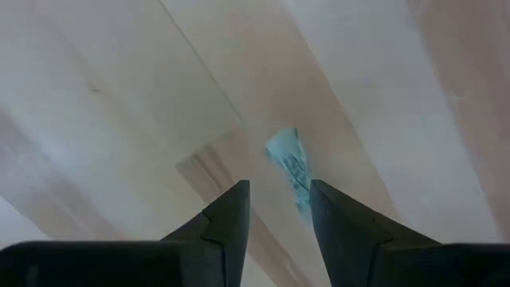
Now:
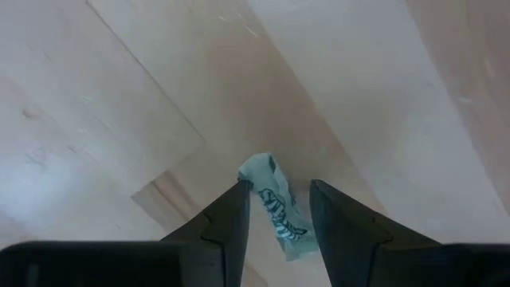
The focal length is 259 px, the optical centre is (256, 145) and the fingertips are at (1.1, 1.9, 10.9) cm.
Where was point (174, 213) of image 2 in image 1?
[211, 182]
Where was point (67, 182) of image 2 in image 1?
[116, 150]
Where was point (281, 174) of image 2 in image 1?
[301, 145]
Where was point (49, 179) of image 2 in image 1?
[102, 147]
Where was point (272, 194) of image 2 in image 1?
[294, 160]
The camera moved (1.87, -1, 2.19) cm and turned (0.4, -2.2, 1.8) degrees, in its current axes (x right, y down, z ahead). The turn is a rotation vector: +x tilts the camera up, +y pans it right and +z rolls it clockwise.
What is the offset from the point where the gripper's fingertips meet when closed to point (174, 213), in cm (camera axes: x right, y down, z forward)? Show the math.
In image 1: (211, 182)
Lens distortion: small
With the camera's turn undone = (211, 182) rotated by (-0.4, 2.2, -1.8) degrees = (222, 185)
Shift in x = 222 - 174 = 48 px
Pixels from centre = 222 - 256 = -34 px
Depth = (focal length × move right - pixels from centre × move ahead) / shift = (259 × 1.87 - (-34) × 2.19) / 48 = (484.33 - (-74.46)) / 48 = 558.79 / 48 = 11.6 cm
Right of the camera = (x - centre x) × depth / focal length = (174 - 256) × 11.6 / 259 = -3.7 cm
Down from the camera = (y - centre y) × depth / focal length = (213 - 145) × 11.6 / 259 = 3.0 cm
From the fingertips = (right, down, depth) - fingertips = (-3.7, 3.0, 11.6) - (1.1, 1.9, 10.9) = (-4.8, 1.1, 0.7) cm
Between the fingers? maybe
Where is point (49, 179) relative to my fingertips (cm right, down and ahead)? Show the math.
In image 1: (102, 147)
Lens distortion: small
With the camera's turn undone = (102, 147) rotated by (-0.4, 2.2, -1.8) degrees = (115, 153)
Shift in x = 115 - 49 = 66 px
Pixels from centre = 115 - 256 = -141 px
Depth = (focal length × move right - pixels from centre × move ahead) / shift = (259 × 1.87 - (-141) × 2.19) / 66 = (484.33 - (-308.79)) / 66 = 793.12 / 66 = 12.0 cm
Right of the camera = (x - centre x) × depth / focal length = (49 - 256) × 12.0 / 259 = -9.6 cm
Down from the camera = (y - centre y) × depth / focal length = (179 - 145) × 12.0 / 259 = 1.6 cm
From the fingertips = (right, down, depth) - fingertips = (-9.6, 1.6, 12.0) - (1.1, 1.9, 10.9) = (-10.7, -0.3, 1.1) cm
Between the fingers? no
